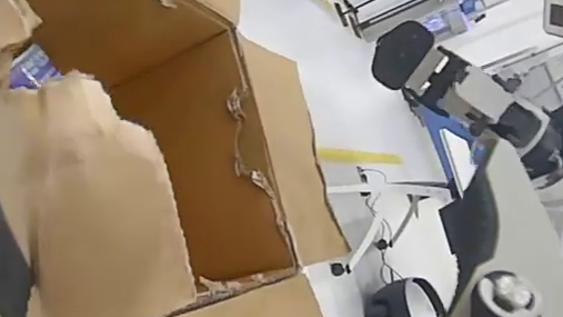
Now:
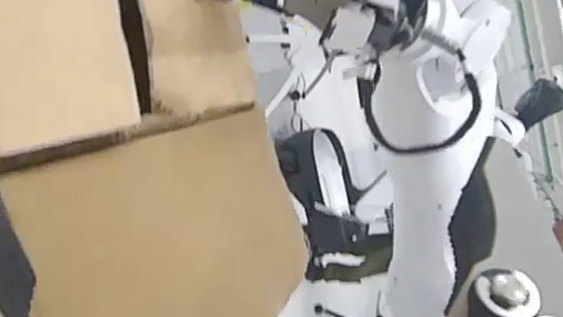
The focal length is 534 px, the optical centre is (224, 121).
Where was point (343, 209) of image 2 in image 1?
out of view
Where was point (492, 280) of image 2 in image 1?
on the gripper
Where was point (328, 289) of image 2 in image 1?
out of view
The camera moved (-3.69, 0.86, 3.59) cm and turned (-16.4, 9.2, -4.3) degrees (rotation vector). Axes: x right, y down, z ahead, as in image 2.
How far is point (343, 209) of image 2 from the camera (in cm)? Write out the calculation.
Same point in image 1: out of view, so can't triangulate
Depth by eye ≈ 301.4 cm
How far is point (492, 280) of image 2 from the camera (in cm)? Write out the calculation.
Same point in image 1: it moves with the camera, so can't triangulate
Depth by eye ≈ 8.5 cm
